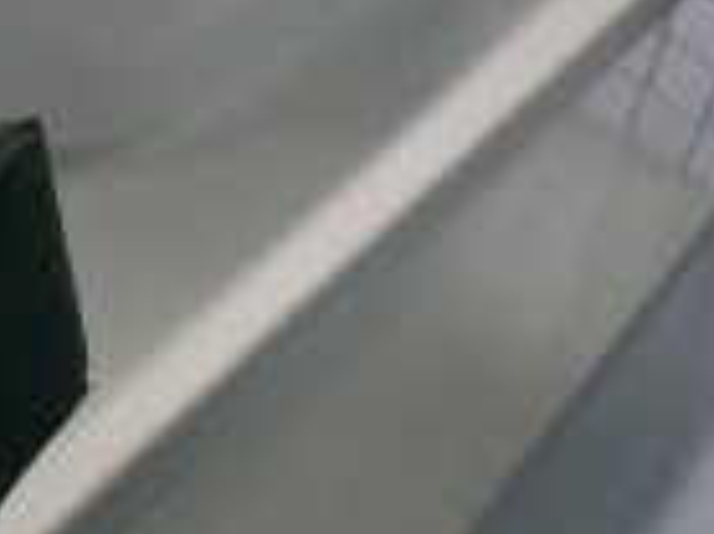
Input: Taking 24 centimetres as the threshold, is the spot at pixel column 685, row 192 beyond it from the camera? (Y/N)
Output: Y
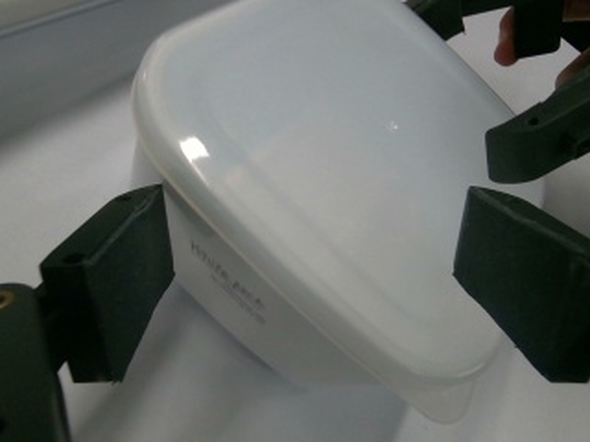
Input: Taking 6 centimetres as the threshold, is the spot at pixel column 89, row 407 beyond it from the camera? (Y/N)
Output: Y
